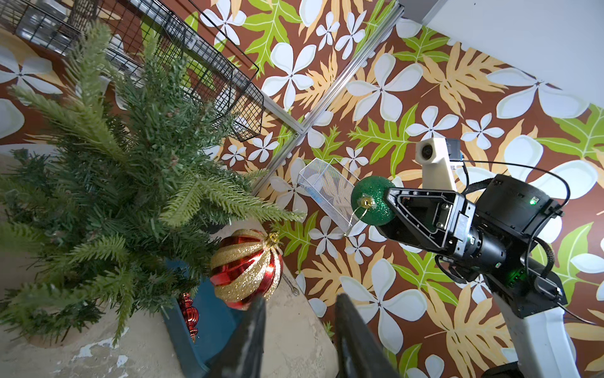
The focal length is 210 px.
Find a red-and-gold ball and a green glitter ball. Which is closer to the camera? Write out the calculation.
Red-and-gold ball: at (246, 264), depth ≈ 20.0 cm
Green glitter ball: at (370, 206), depth ≈ 23.6 cm
Compare the depths: 20.0 < 23.6
Closer to the camera: red-and-gold ball
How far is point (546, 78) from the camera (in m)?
0.578
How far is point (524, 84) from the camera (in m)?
0.594
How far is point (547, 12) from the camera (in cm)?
59.7
